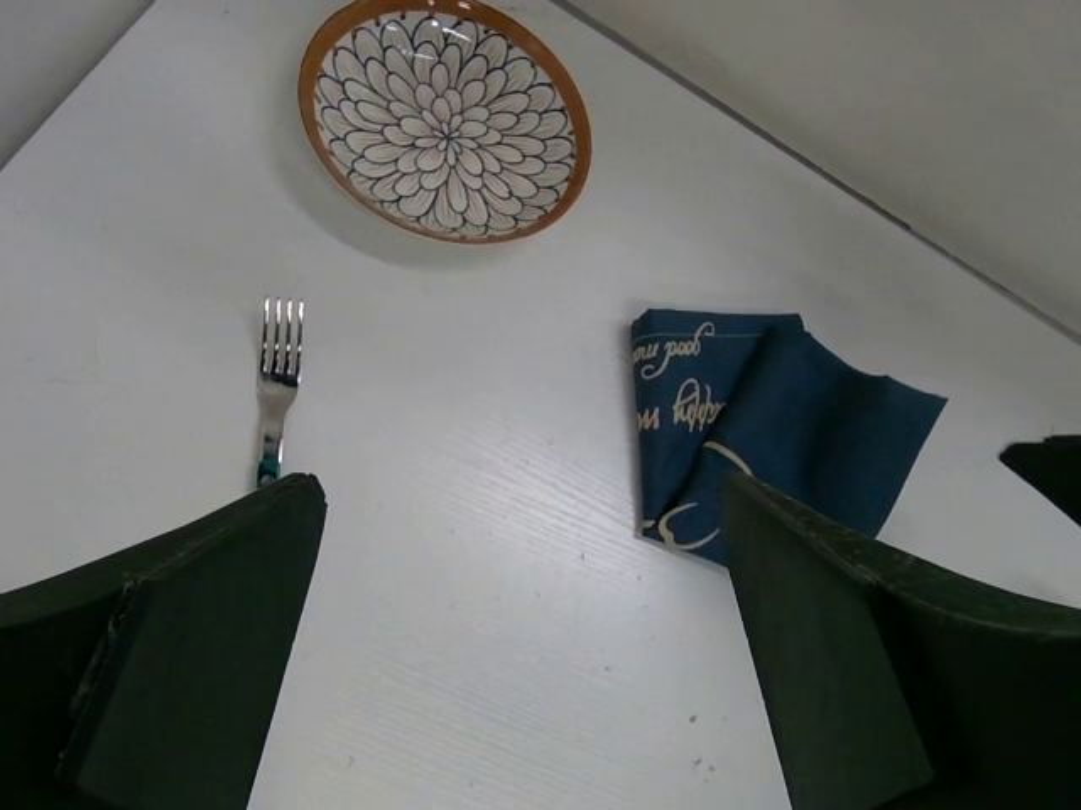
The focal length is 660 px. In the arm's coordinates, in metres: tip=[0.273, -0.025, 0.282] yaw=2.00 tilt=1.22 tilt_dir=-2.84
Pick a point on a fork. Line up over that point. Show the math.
Fork: pixel (274, 361)
Going straight down, the gripper lands at: (383, 573)
Offset right in the image ≈ -0.074 m
Offset up in the image ≈ 0.123 m
Image right, in the arm's axes = (cos(yaw), sin(yaw)) = (cos(2.00), sin(2.00)) = (-0.416, 0.909)
Image up, in the arm's axes = (-sin(yaw), cos(yaw)) = (-0.909, -0.416)
Move = offset right × image right + offset up × image up = -0.074 × (-0.416, 0.909) + 0.123 × (-0.909, -0.416) = (-0.081, -0.118) m
Goal = tip + move = (0.273, -0.025) + (-0.081, -0.118) = (0.192, -0.143) m
Length of the move = √((-0.081)² + (-0.118)²) = 0.143 m
Lined up before moving (within 0.02 m)? 0.143 ≥ 0.02, so no
